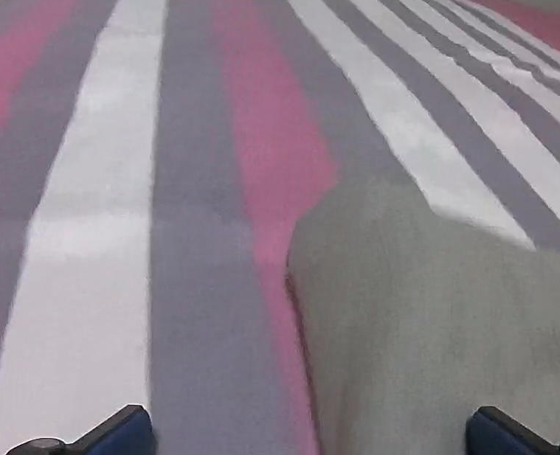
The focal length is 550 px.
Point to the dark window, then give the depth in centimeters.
no dark window visible

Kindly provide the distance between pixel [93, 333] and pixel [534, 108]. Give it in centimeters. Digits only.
47.8

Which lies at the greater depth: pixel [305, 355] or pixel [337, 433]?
pixel [305, 355]

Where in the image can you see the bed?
[135, 127]

